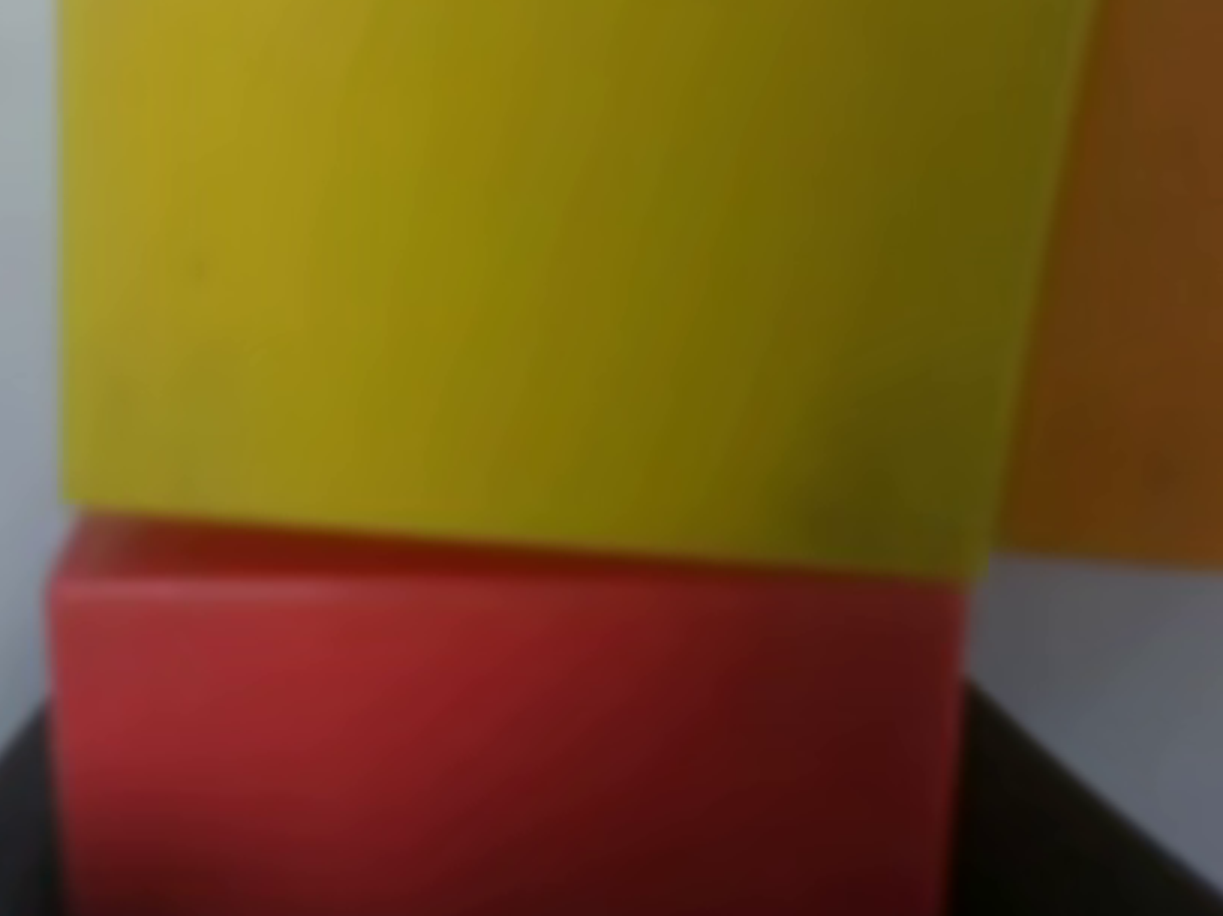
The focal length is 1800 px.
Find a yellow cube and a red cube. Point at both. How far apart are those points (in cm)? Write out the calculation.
Yellow cube: pixel (578, 49), depth ≈ 7.6 cm
Red cube: pixel (503, 770), depth ≈ 8.8 cm
Gap across the image ≈ 3.4 cm
Depth gap = 8.8 − 7.6 = 1.2 cm
Straight-line distance = √(gap across the image² + depth gap²) = √(3.4² + 1.2²) = 3.6 cm
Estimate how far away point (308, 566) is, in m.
0.086
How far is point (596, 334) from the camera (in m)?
0.080
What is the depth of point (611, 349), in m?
0.080
